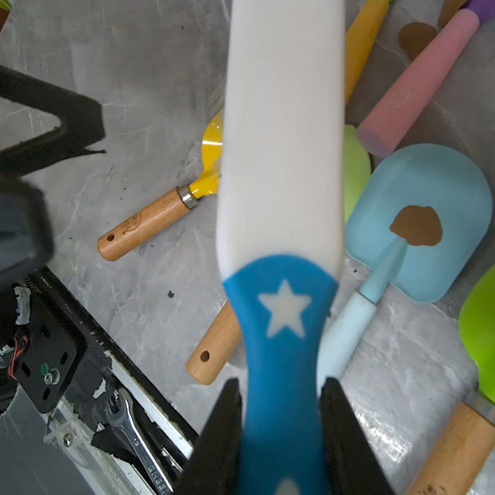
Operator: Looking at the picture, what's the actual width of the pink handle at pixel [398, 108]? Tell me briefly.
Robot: Roughly 0.9 inches.
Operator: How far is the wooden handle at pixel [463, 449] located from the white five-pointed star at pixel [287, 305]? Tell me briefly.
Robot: I get 6.5 inches.
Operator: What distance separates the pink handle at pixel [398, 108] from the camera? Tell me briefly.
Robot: 8.0 inches.
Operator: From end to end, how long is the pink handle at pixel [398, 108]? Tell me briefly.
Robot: Approximately 4.1 inches.
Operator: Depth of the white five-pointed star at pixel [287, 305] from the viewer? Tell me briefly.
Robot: Somewhere near 3.1 inches.
